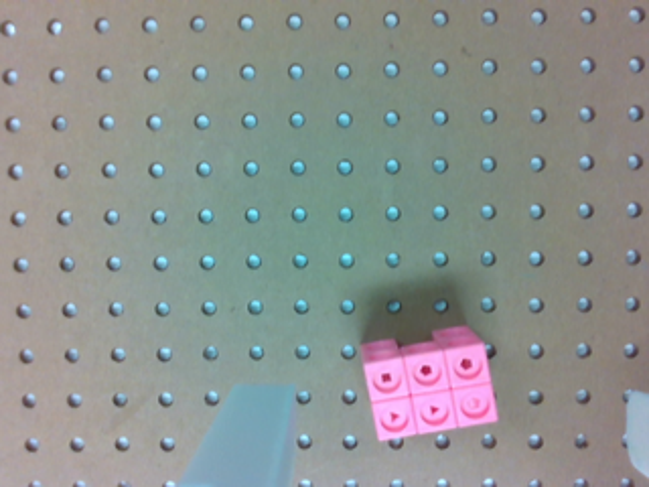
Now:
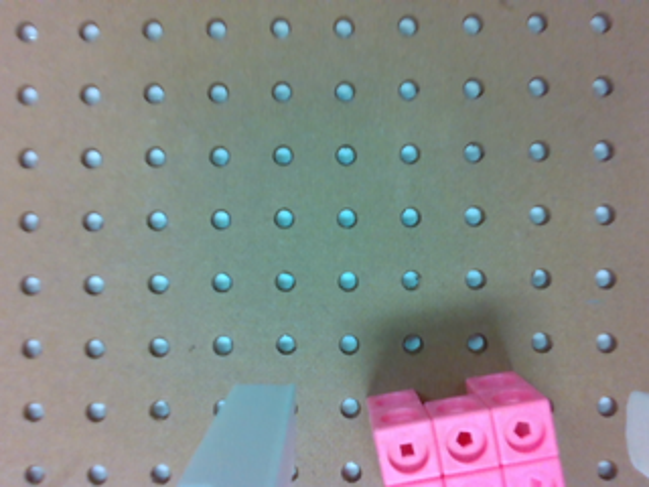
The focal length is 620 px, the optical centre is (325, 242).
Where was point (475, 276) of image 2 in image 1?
[440, 257]
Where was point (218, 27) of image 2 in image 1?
[248, 70]
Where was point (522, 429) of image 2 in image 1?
[466, 363]
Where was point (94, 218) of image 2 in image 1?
[159, 214]
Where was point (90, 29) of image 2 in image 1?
[152, 73]
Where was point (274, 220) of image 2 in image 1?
[292, 215]
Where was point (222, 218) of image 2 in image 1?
[253, 214]
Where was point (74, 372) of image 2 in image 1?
[147, 326]
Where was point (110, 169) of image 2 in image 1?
[170, 178]
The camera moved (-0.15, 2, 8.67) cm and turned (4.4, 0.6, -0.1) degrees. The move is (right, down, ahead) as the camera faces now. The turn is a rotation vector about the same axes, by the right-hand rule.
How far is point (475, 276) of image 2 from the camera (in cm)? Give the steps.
In image 1: (440, 257)
Lens distortion: small
With the camera's turn undone = (440, 257) rotated by (-4.4, -0.6, 0.1) degrees = (434, 305)
Parallax in x = 434 - 475 = -41 px
Pixels from centre = 434 - 325 = 109 px
Depth = (focal length · move right - pixels from centre · move ahead) / parallax = (620 · (-0.15) - 109 · 8.67) / (-41) = (-93 - 945.03) / (-41) = -1038.03 / (-41) = 25.3 cm
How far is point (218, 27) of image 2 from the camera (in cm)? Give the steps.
In image 1: (248, 70)
Lens distortion: small
With the camera's turn undone = (248, 70) rotated by (-4.4, -0.6, 0.1) degrees = (243, 120)
Parallax in y = 120 - 27 = 93 px
Pixels from centre = 120 - 242 = -122 px
Depth = (focal length · move down - pixels from centre · move ahead) / parallax = (620 · 2 - (-122) · 8.67) / 93 = (1240 - (-1057.74)) / 93 = 2297.74 / 93 = 24.7 cm
